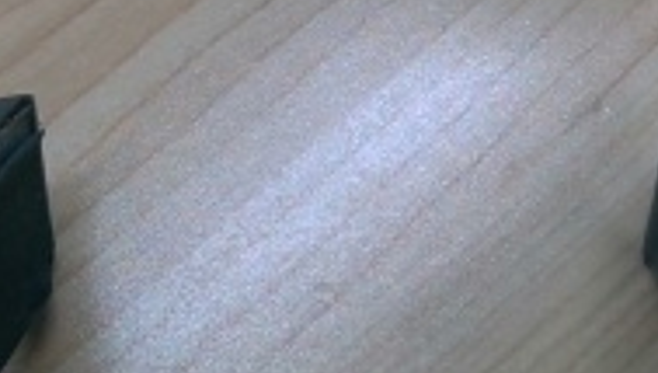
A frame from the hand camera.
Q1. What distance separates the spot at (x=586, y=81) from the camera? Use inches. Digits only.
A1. 4.6

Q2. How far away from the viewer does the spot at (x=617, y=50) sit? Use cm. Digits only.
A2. 11.9

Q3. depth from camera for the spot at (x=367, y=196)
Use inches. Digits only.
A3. 4.2

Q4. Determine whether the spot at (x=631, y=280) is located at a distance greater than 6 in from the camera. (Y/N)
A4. N.

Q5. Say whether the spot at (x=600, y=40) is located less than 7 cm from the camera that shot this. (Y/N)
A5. N.

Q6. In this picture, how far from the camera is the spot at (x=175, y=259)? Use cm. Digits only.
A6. 10.2

